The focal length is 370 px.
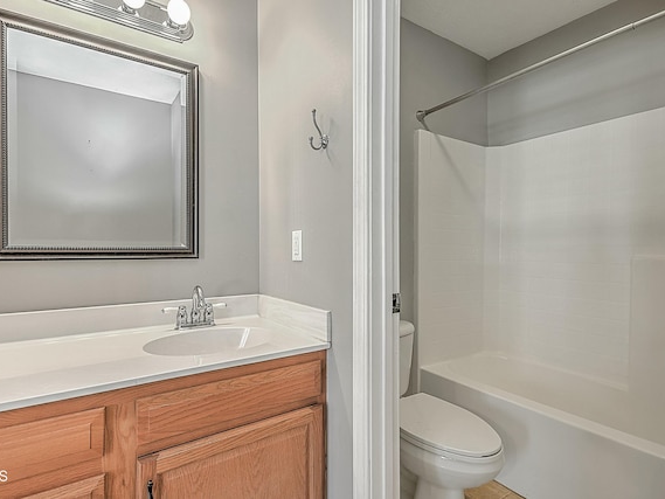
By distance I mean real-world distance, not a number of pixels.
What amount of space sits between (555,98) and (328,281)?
6.47ft

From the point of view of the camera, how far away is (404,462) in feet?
4.73

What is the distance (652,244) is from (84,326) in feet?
8.43

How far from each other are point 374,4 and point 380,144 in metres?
0.40

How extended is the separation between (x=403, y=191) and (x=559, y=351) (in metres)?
1.33

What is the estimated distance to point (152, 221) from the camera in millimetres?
1430

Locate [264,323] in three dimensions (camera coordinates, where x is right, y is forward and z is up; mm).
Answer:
(-285, 1525, -309)

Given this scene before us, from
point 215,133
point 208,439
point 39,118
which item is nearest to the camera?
point 208,439

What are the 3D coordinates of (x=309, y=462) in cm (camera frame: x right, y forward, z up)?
(-8, 119, -69)

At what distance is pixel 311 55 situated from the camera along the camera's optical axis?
1.31 metres

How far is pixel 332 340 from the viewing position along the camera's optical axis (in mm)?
1222

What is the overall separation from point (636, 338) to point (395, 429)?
5.04ft

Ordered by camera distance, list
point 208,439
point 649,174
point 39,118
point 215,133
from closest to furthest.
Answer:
point 208,439 < point 39,118 < point 215,133 < point 649,174

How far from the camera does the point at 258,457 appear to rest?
3.54 feet

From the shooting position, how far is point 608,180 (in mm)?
2053

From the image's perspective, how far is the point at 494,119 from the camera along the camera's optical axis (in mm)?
2502

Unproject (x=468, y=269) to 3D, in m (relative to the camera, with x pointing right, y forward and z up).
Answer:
(0.86, 2.35, -0.13)

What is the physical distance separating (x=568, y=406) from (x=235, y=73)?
242 centimetres

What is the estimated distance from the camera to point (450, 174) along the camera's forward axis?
2.26 meters

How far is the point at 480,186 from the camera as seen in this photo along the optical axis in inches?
95.9

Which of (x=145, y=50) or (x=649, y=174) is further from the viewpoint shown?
(x=649, y=174)

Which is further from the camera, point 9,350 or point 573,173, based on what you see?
point 573,173

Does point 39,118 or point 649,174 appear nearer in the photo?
point 39,118
